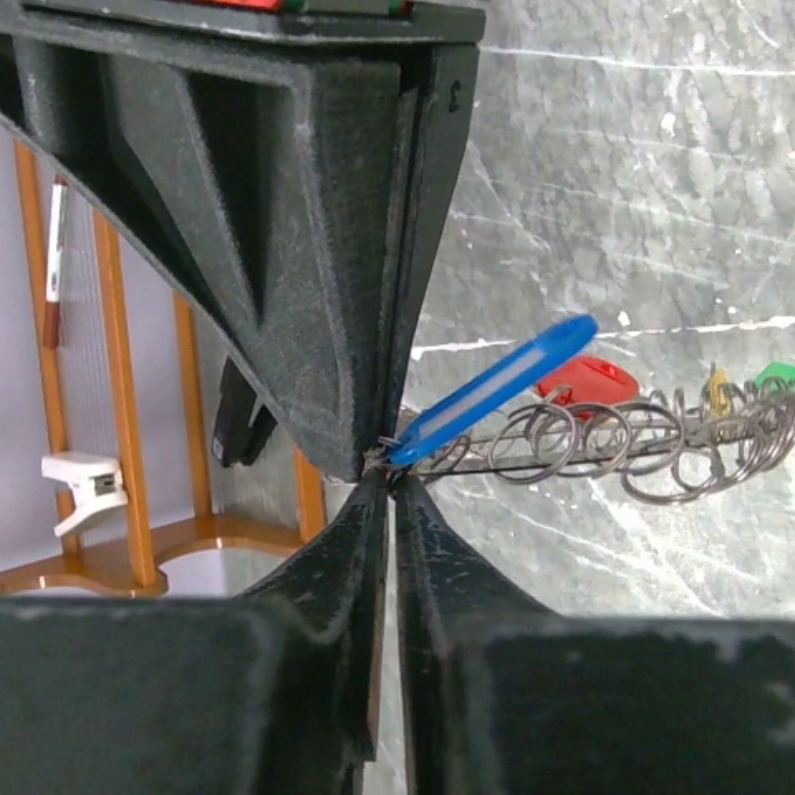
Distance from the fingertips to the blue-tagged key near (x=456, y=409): twenty-seven millimetres.
